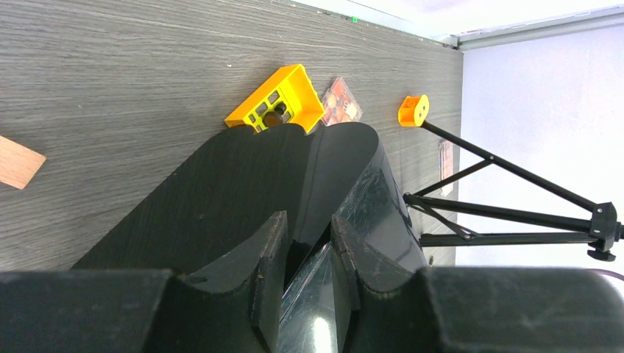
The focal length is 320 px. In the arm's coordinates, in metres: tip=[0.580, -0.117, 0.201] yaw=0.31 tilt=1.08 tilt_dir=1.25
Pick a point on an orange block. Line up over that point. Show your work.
Orange block: at (22, 161)
Going straight down, the gripper lands at: (162, 189)
Gap right in the picture ~ -0.084 m
Gap up in the picture ~ 0.025 m
Picture right, in the arm's axes = (cos(yaw), sin(yaw)) = (cos(0.31), sin(0.31)) = (0.952, 0.305)
Picture up, in the arm's axes = (-sin(yaw), cos(yaw)) = (-0.305, 0.952)
Move = gap right * picture right + gap up * picture up = -0.084 * (0.952, 0.305) + 0.025 * (-0.305, 0.952) = (-0.088, -0.002) m
Target = tip + move = (0.580, -0.117) + (-0.088, -0.002) = (0.492, -0.119) m
Distance to move = sqrt((-0.088)**2 + (-0.002)**2) = 0.088 m
Lined up before moving (within 0.02 m)? 0.088 >= 0.02, so no
